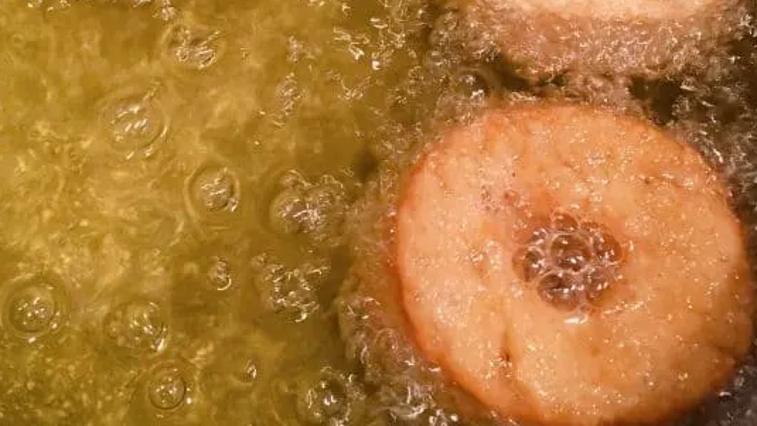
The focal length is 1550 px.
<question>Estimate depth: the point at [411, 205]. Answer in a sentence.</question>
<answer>It's roughly 35.4 cm from the lens.</answer>
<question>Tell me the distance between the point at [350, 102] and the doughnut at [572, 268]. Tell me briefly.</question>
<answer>7.1 cm or so.</answer>
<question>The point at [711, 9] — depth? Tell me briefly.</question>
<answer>Roughly 37.9 cm from the viewpoint.</answer>
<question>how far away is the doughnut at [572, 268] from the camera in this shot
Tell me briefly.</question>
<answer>Roughly 35.0 cm from the viewpoint.</answer>
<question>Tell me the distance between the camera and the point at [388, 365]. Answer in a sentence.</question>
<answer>I'd estimate 35.6 cm.</answer>
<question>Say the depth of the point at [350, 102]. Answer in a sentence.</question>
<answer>The point at [350, 102] sits about 38.5 cm away.</answer>
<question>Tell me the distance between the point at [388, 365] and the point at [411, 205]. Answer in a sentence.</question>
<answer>The distance is about 3.7 cm.</answer>
